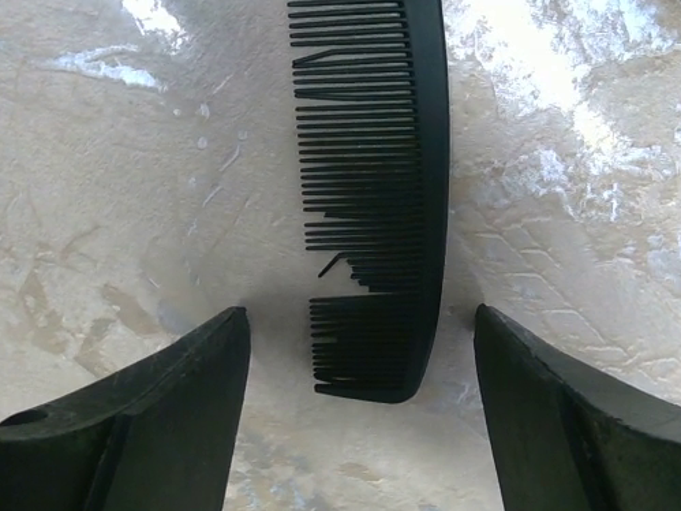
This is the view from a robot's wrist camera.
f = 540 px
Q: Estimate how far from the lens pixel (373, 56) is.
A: Approx. 122 millimeters.
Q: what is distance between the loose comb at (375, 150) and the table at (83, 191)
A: Approx. 75 millimeters.
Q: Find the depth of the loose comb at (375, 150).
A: Approx. 131 millimeters.
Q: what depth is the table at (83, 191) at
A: Approx. 140 millimeters.
